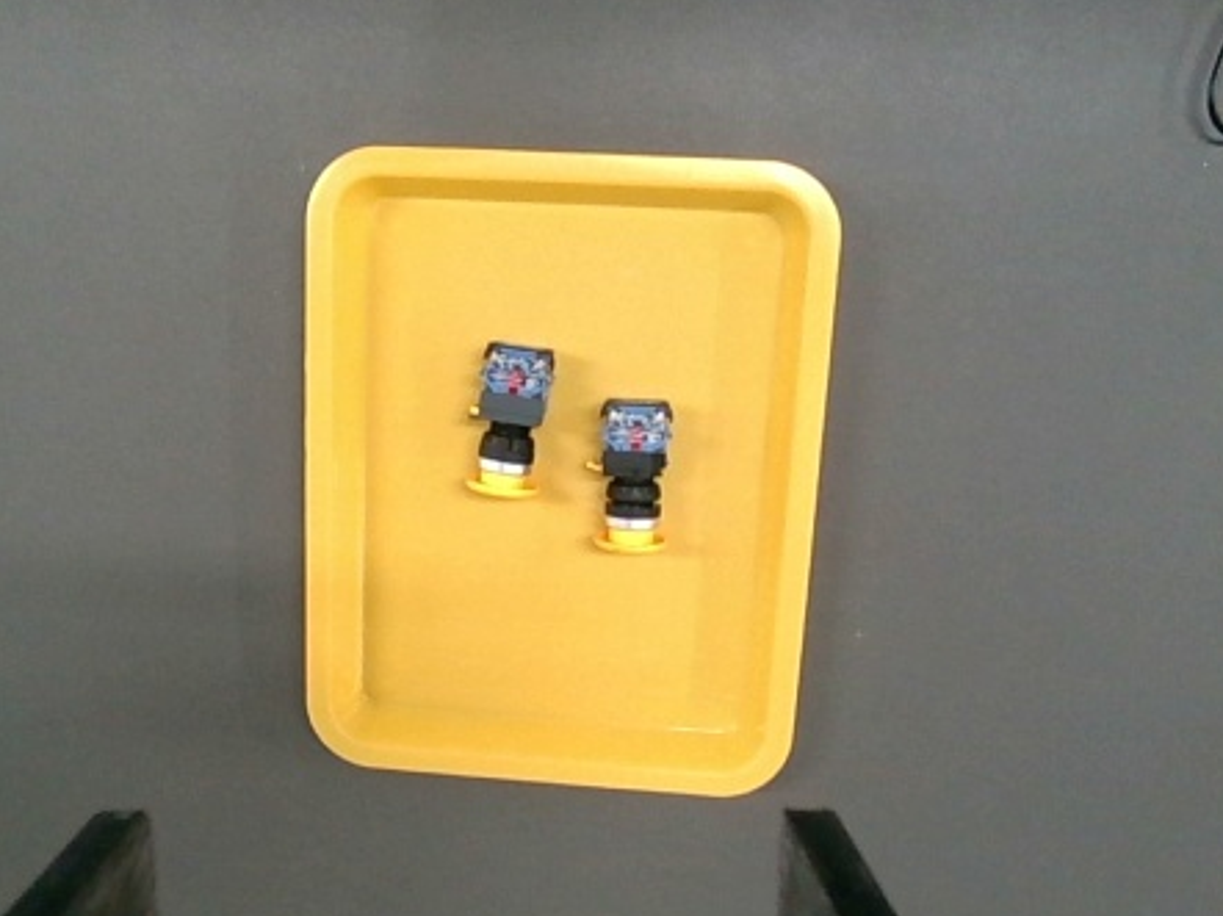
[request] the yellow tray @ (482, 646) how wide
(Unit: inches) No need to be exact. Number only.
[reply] 10
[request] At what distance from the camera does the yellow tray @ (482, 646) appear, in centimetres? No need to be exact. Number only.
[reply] 61
